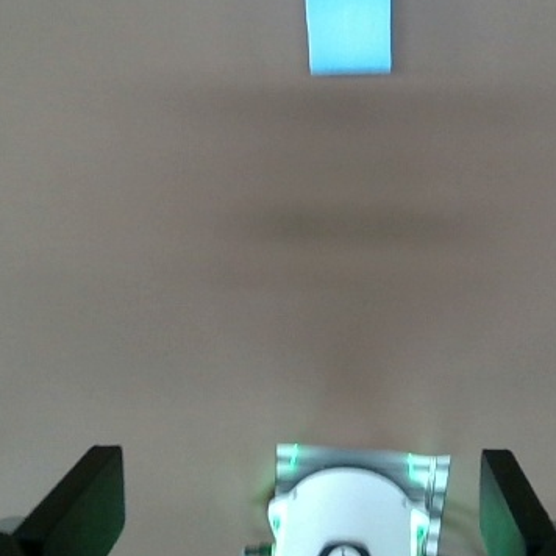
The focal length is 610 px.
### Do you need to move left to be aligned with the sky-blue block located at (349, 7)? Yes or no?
No.

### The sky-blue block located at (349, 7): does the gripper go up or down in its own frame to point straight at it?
up

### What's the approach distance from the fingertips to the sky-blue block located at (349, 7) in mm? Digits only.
309

